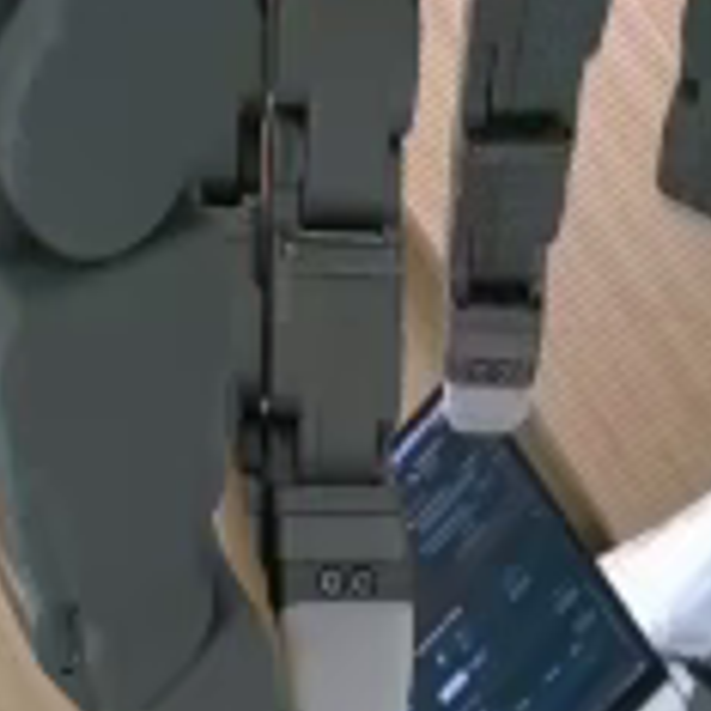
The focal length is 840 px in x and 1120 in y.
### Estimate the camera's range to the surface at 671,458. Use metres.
2.42

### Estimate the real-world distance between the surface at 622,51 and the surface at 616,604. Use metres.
2.05

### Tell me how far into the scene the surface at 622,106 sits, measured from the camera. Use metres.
2.58

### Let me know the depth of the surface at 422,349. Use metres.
2.72

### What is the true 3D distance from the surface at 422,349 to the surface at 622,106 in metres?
0.83

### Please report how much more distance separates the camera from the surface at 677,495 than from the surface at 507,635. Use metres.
1.54

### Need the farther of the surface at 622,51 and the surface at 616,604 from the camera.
surface at 622,51

